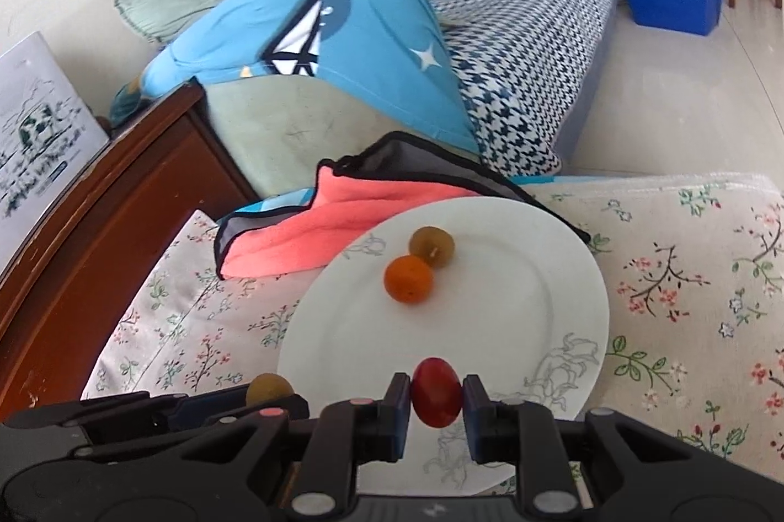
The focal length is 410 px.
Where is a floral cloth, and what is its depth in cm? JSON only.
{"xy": [719, 353], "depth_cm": 17.4}
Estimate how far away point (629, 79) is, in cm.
99.6
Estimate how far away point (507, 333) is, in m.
0.22
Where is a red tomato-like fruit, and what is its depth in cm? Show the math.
Location: (437, 394)
Endpoints: (436, 358), (436, 428)
Span in the image = 428 - 358 = 70 px
Actual span ~ 2.4 cm
Depth = focal length * actual span / span in the image = 410 * 2.4 / 70 = 14.1 cm
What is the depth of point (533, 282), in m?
0.23
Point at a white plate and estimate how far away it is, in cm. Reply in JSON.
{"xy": [514, 312], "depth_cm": 22.7}
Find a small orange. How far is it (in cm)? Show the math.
Location: (406, 275)
Endpoints: (383, 279), (432, 279)
Span in the image = 432 - 383 = 49 px
Actual span ~ 3.0 cm
Depth = focal length * actual span / span in the image = 410 * 3.0 / 49 = 25.1 cm
